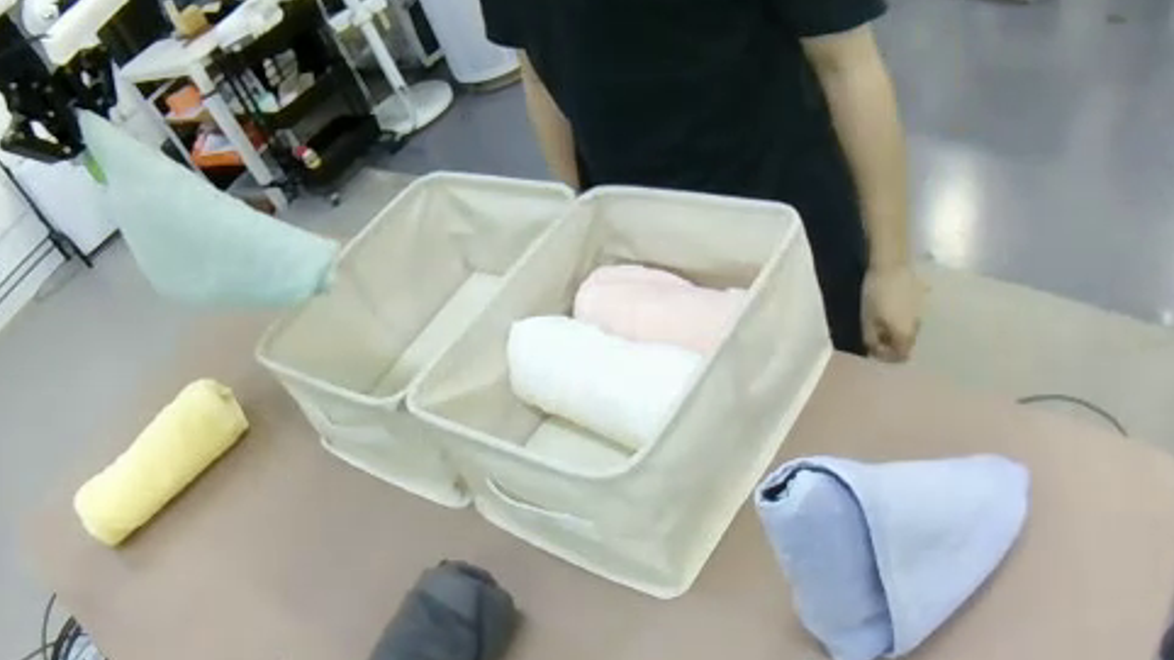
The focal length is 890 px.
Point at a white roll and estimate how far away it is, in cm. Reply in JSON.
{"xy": [583, 373], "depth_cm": 68.1}
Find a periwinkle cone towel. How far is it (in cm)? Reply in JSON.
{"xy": [885, 544], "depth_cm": 46.9}
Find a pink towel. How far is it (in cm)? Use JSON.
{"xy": [632, 300], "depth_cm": 74.9}
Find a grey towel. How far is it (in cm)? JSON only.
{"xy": [446, 634], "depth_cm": 61.7}
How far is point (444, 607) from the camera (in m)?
0.623
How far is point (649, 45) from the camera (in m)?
0.753
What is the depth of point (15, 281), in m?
3.830
